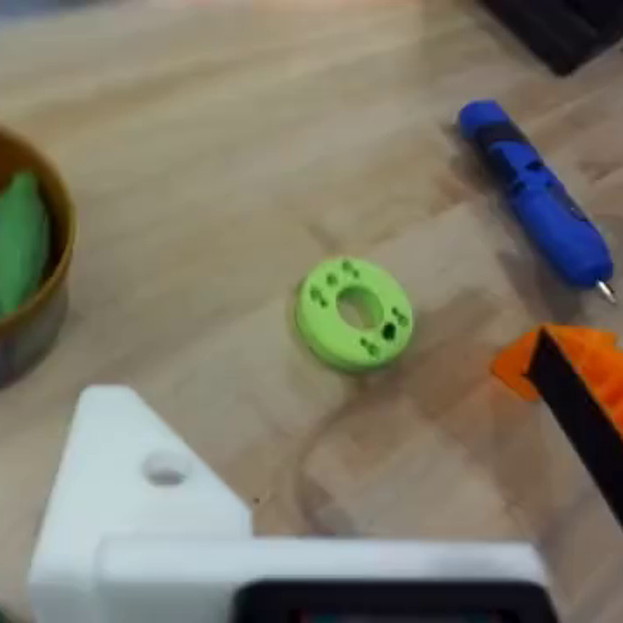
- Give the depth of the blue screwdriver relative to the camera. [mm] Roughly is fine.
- 541 mm.
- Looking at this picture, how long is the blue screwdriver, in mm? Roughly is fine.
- Estimated 225 mm.
